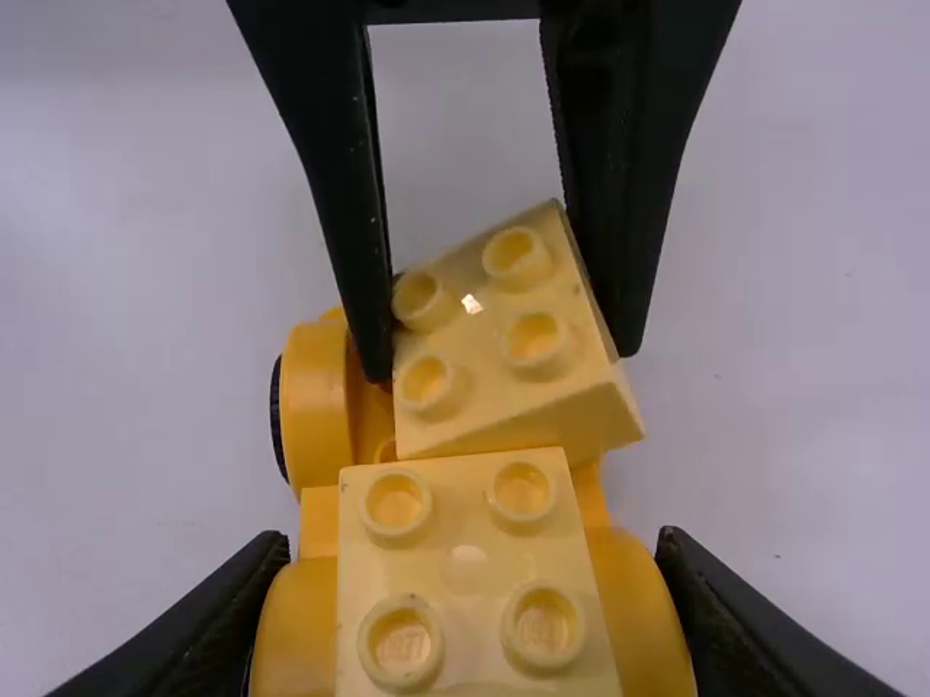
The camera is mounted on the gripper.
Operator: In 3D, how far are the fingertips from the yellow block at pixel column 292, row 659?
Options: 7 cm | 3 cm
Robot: 3 cm
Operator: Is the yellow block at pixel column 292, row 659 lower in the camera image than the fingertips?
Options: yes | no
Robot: yes
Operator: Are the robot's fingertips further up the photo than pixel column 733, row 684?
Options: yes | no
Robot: yes
